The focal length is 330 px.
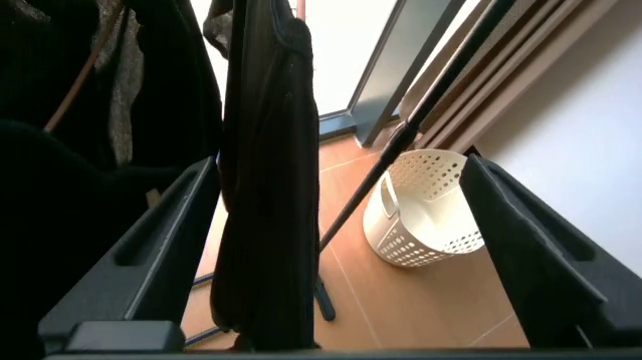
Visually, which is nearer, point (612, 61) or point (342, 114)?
point (612, 61)

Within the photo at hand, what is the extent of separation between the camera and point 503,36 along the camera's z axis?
102.0 cm

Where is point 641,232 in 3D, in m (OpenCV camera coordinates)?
(1.048, 0.171, 1.071)

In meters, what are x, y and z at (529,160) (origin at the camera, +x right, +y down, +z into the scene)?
(0.852, -0.078, 1.334)

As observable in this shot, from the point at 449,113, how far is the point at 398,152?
963mm

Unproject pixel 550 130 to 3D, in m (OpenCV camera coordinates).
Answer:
(0.862, -0.186, 1.229)

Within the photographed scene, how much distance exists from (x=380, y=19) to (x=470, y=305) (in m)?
1.128

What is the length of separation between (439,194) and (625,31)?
2.444 ft

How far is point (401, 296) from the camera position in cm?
122.9

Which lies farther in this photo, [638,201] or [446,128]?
[446,128]

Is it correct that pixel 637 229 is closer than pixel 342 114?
Yes

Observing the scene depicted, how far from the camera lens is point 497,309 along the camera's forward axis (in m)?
1.283

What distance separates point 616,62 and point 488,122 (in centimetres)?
39.4

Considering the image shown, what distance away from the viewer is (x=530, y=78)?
108.0 cm

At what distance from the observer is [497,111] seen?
1222 mm

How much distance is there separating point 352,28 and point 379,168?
0.792m

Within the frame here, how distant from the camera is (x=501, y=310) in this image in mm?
1286

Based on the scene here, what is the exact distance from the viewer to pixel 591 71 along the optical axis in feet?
3.481

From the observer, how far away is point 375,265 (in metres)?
1.268

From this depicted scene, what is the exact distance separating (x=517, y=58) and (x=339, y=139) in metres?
0.772

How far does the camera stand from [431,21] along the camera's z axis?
38.43 inches
